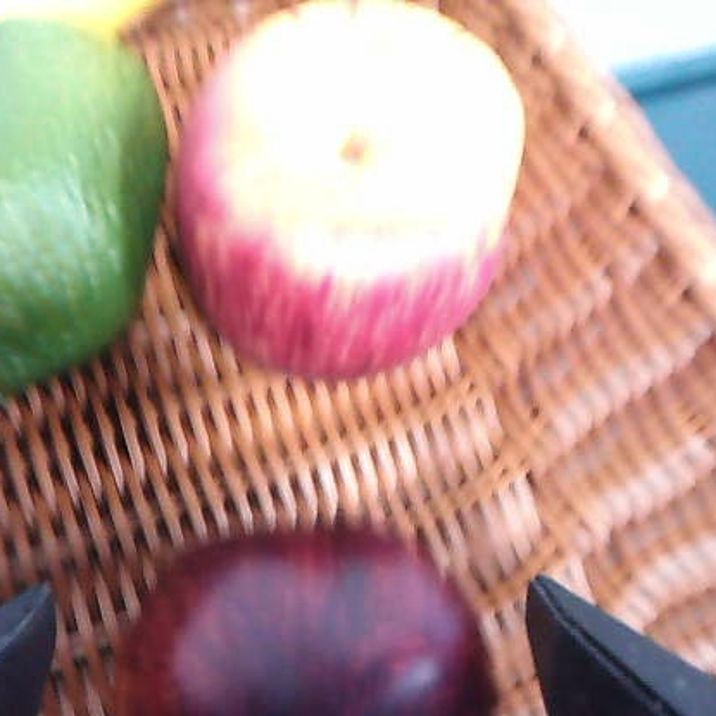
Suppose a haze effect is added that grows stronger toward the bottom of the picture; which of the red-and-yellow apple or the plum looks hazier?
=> the plum
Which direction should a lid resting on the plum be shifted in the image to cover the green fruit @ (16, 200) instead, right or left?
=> left
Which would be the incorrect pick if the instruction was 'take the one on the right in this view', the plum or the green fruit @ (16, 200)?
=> the green fruit
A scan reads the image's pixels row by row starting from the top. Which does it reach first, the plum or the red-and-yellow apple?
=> the red-and-yellow apple
